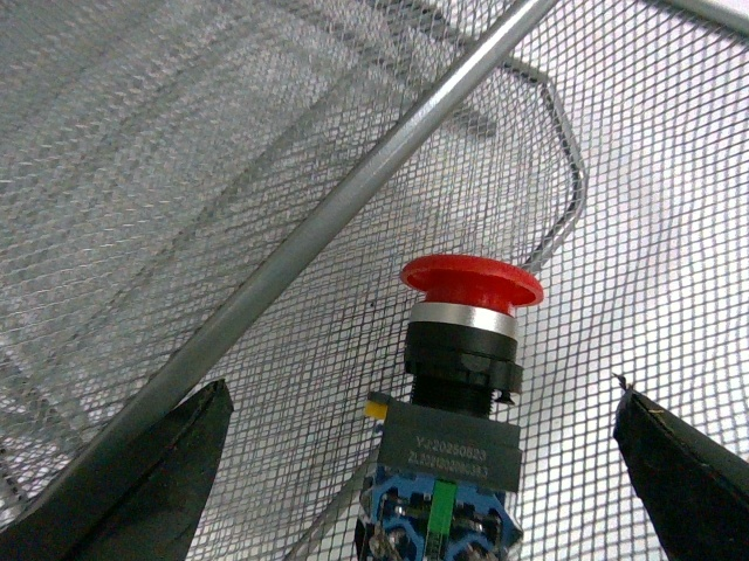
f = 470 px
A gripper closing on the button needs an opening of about 1 cm.
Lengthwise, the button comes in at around 3 cm.
